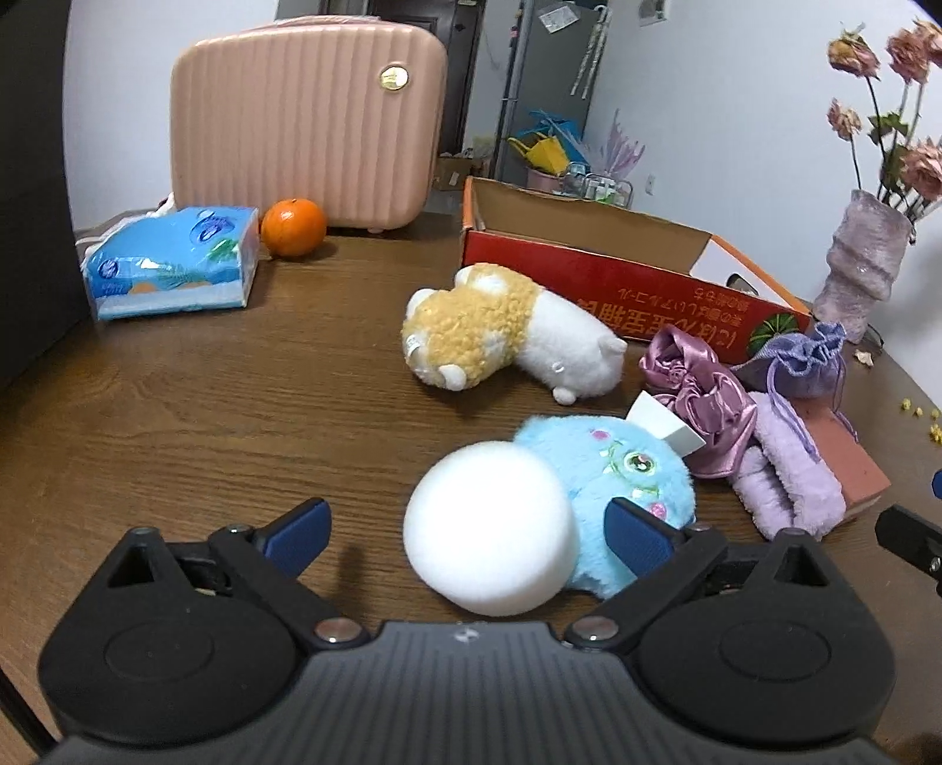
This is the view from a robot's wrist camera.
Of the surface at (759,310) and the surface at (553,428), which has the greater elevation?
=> The surface at (759,310)
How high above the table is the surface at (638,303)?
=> 4.1 cm
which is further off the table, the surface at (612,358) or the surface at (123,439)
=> The surface at (612,358)
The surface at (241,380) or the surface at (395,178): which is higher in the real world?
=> The surface at (395,178)
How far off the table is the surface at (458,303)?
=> 5.3 cm
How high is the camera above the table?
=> 15.9 cm
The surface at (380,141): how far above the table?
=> 11.1 cm
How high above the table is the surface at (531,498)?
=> 5.1 cm
